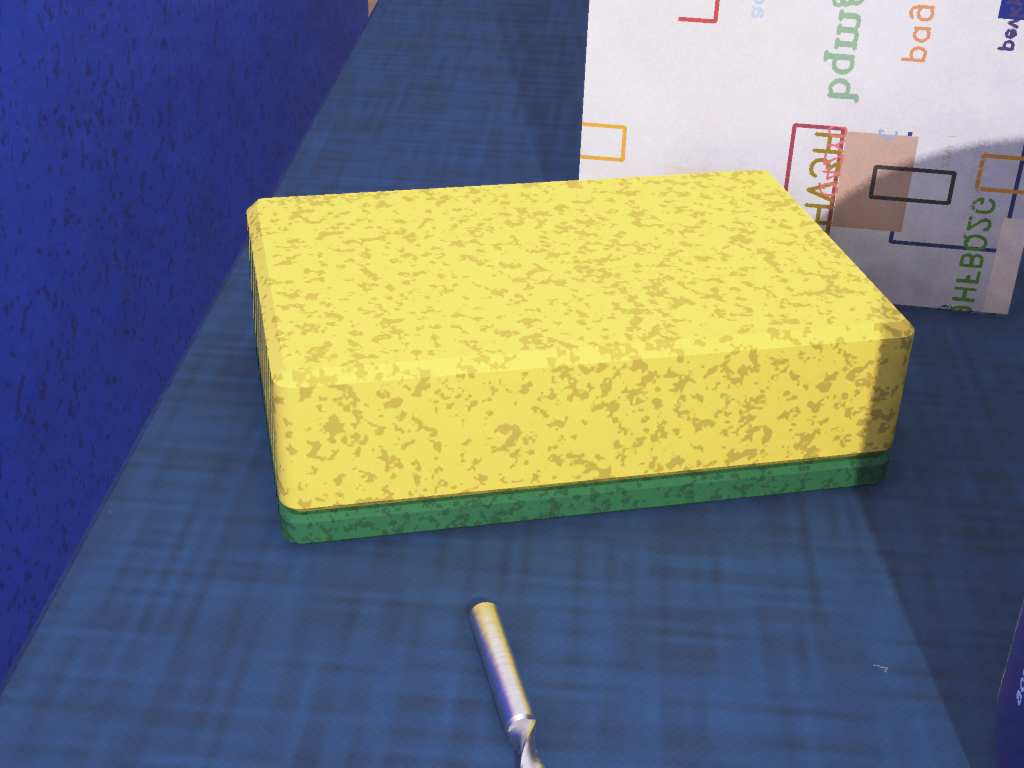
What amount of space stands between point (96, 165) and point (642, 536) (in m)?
0.459

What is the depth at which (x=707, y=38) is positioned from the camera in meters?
0.297

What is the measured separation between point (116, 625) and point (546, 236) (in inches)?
4.10

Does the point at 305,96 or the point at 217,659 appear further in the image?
the point at 305,96

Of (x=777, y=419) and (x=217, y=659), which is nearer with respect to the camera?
(x=217, y=659)

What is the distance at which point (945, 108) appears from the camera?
0.975 feet

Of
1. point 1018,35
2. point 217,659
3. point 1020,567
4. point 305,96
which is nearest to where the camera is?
point 217,659

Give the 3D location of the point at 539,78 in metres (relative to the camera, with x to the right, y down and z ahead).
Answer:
(0.008, -0.093, 0.444)

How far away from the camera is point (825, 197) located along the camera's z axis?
31.0 cm

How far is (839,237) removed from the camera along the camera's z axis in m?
0.315

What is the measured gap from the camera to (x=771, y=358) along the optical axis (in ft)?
0.791

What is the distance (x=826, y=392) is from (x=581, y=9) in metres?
0.293

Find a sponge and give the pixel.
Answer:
[562, 352]

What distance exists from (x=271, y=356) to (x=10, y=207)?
356mm

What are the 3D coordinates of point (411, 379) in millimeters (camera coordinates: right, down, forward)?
(-16, -1, 228)

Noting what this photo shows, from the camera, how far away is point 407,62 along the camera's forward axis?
0.453 meters

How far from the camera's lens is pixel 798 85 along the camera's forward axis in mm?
299

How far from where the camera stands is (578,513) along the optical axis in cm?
24.9
